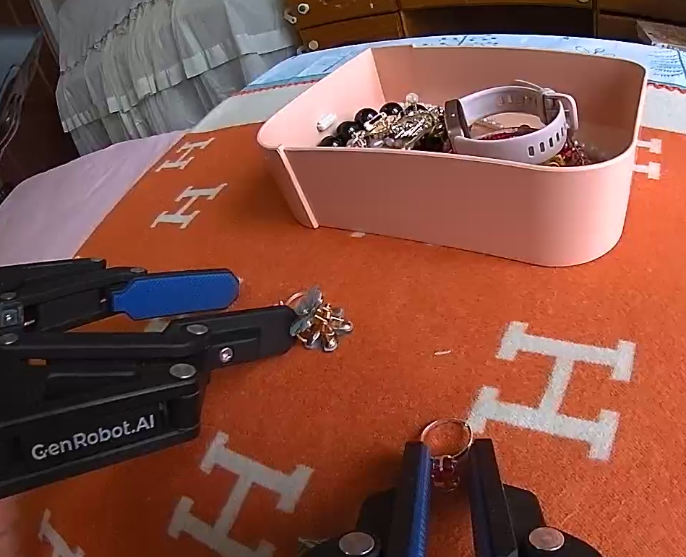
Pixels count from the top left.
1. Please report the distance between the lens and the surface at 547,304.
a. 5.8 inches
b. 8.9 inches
a.
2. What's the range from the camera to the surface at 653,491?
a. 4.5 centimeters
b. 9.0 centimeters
b.
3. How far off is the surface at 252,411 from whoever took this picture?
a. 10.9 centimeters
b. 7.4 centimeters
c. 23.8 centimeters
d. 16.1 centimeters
d.
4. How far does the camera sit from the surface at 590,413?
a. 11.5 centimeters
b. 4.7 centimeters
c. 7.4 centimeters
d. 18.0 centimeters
a.
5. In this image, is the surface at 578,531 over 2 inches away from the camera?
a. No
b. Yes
b.
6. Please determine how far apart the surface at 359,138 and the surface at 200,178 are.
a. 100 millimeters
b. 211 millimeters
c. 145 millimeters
c.
